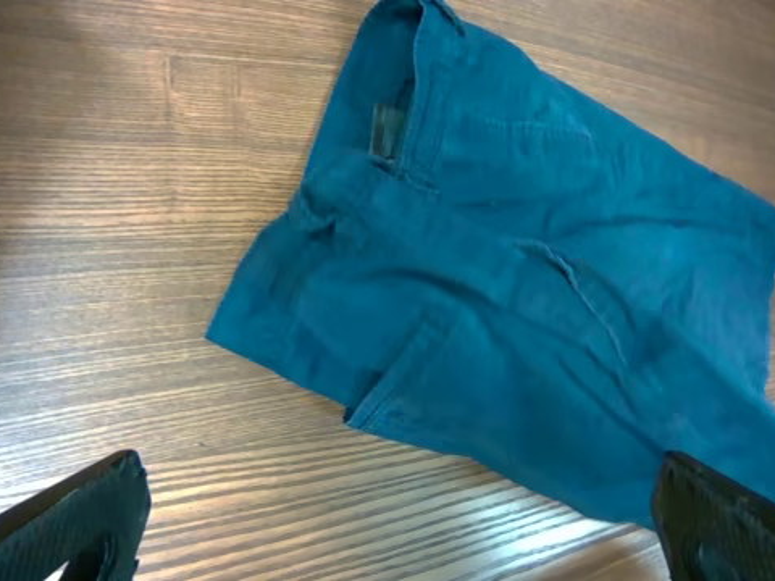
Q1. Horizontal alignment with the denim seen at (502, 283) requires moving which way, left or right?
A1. right

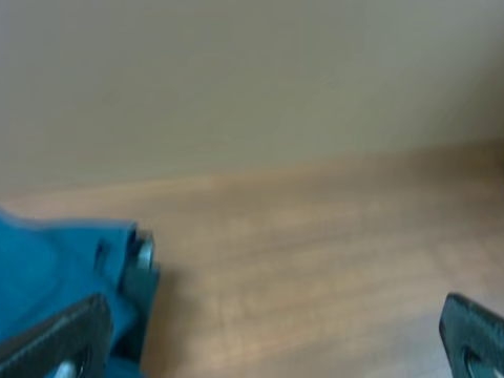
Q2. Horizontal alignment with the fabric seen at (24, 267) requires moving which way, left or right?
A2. left

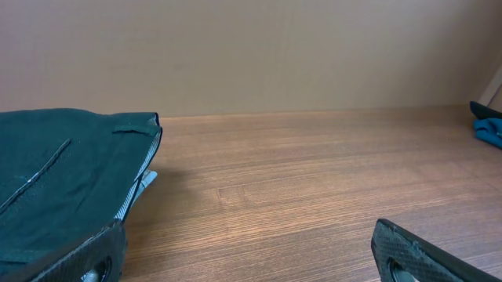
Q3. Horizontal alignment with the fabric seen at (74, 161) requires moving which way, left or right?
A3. left

